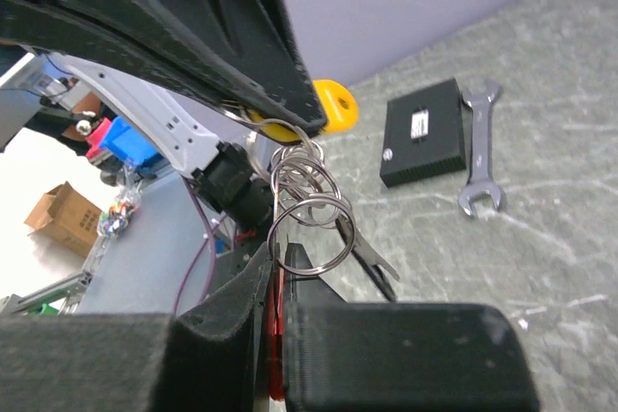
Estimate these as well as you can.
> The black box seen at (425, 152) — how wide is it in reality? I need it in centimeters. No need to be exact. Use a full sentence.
In reality, the black box seen at (425, 152) is 10 centimeters wide.
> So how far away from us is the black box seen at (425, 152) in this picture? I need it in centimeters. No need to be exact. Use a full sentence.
Looking through the camera, the black box seen at (425, 152) is about 46 centimeters away.
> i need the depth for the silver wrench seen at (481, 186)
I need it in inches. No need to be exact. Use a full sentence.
The silver wrench seen at (481, 186) appears at a camera distance of 16 inches.
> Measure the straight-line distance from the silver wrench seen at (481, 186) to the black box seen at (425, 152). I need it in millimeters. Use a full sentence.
A straight line from the silver wrench seen at (481, 186) to the black box seen at (425, 152) would be 82 millimeters long.
